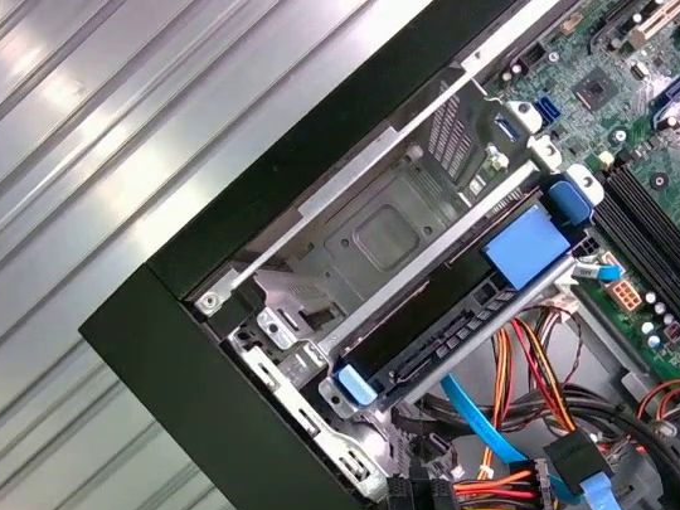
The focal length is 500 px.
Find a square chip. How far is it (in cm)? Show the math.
Location: (597, 88)
Opposite edges: (581, 102), (609, 78)
Size in pixels = √((609 - 581)² + (102 - 78)²) = 37 px
Physical size ≈ 2.3 cm
Depth = focal length × physical size / size in pixels = 500 × 2.3 / 37 = 31.1 cm
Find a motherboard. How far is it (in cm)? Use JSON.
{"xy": [661, 93], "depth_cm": 31.5}
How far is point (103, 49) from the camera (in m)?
0.34
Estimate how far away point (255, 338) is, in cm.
18.9
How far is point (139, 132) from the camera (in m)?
0.34
